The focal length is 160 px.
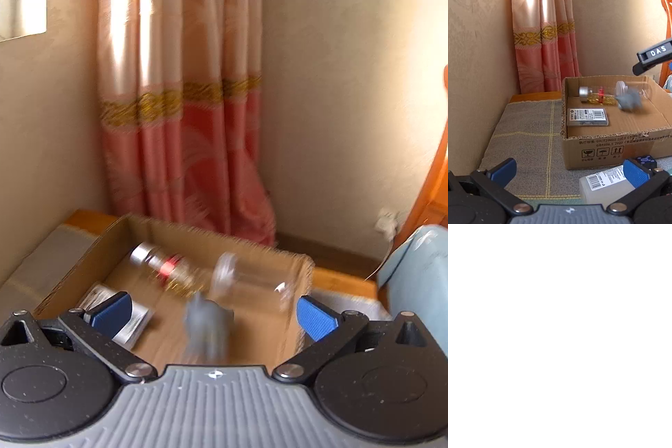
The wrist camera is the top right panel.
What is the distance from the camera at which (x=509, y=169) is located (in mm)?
118

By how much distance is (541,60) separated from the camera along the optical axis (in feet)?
1.87

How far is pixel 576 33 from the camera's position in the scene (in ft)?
3.32

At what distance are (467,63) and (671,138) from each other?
0.41 meters

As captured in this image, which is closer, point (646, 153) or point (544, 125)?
point (646, 153)

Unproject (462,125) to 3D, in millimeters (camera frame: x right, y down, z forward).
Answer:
(-185, 22, 268)

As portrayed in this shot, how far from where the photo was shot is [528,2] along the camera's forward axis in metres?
0.44

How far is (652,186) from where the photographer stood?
6.9 cm

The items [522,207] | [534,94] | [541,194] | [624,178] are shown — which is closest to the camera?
[522,207]

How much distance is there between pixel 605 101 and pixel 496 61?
323 millimetres

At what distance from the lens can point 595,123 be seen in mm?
340

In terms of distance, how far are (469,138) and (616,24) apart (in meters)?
1.10

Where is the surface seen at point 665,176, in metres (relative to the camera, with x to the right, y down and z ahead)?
(0.062, 0.038, 0.077)

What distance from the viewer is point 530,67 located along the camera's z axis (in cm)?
57.0

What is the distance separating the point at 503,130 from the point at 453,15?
0.28 m

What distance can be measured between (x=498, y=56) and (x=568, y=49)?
375 mm

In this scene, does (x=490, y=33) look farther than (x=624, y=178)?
Yes

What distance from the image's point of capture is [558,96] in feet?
1.64

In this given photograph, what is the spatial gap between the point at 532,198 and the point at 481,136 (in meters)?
0.18

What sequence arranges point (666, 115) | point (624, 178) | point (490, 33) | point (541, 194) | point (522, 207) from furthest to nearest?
point (490, 33) → point (666, 115) → point (541, 194) → point (624, 178) → point (522, 207)

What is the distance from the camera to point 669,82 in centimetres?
93.5

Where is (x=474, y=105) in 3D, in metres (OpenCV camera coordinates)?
(-0.184, -0.016, 0.316)
